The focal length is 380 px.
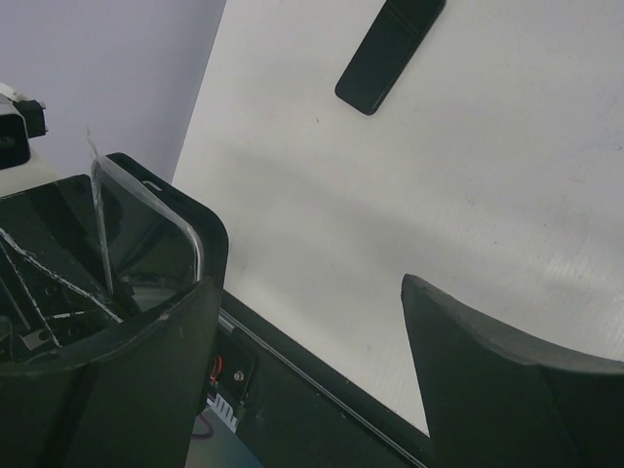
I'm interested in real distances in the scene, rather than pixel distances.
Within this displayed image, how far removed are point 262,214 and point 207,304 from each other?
40.6 centimetres

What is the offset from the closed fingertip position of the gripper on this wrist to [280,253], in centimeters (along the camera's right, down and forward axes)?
(-4.2, 0.2, 35.7)

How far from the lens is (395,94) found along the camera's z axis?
42.6 cm

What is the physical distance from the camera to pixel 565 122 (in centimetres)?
32.3

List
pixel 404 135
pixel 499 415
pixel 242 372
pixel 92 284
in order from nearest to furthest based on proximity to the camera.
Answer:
pixel 499 415
pixel 92 284
pixel 404 135
pixel 242 372

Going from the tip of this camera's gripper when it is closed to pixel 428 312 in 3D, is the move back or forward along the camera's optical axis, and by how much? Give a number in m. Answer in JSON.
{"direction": "back", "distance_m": 0.033}

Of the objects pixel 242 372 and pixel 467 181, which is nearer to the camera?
pixel 467 181

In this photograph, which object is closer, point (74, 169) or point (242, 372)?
point (242, 372)

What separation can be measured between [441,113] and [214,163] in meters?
0.370

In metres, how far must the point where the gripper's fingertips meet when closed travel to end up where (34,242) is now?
0.179

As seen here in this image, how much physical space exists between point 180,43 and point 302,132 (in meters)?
0.381

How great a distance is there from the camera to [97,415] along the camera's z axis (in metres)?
0.067

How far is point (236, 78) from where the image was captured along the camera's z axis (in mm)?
607

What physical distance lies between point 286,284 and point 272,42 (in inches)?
14.13

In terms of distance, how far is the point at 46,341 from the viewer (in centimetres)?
23.0

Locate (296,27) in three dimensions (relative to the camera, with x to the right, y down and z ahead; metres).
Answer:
(-0.023, -0.299, 0.534)

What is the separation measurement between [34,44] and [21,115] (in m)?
0.446

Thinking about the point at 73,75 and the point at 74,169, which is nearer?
the point at 73,75

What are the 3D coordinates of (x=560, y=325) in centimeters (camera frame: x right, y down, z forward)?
(20.3, 7.1, 31.0)

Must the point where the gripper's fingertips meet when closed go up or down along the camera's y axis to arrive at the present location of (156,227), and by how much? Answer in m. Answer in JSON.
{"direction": "up", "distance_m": 0.022}

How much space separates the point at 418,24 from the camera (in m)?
0.412

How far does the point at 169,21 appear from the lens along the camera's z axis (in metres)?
0.679

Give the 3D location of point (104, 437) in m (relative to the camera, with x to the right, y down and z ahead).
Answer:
(-0.038, 0.036, 0.069)

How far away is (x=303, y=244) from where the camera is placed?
48.3cm

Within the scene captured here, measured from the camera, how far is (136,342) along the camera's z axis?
8.3cm

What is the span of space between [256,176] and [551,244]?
0.377 meters

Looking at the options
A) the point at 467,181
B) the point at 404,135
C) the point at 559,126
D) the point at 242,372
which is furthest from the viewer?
the point at 242,372
